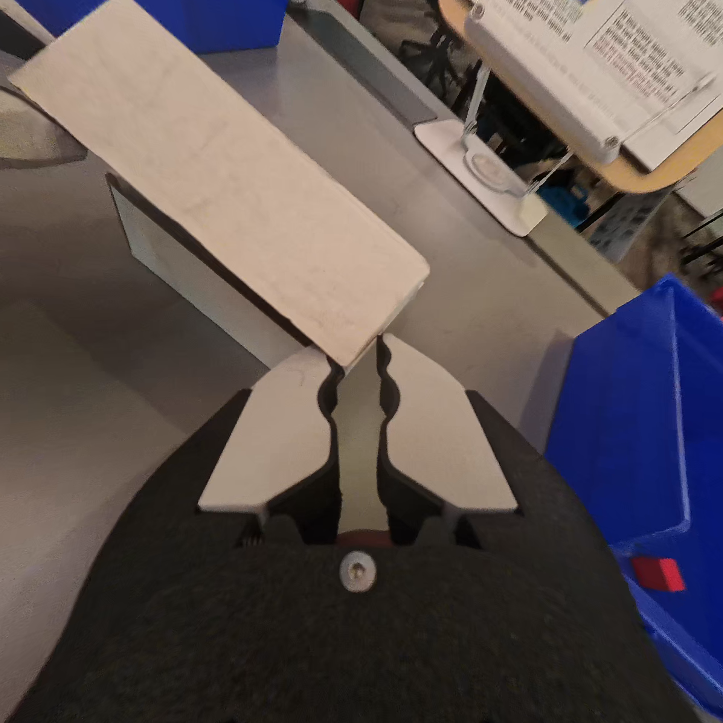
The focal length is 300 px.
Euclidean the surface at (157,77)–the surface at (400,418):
147 mm
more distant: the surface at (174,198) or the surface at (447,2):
the surface at (447,2)
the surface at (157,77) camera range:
109 mm
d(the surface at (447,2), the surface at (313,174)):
399 mm
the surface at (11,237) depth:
170 mm
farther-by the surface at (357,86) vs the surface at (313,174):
316 mm
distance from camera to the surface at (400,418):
84 mm
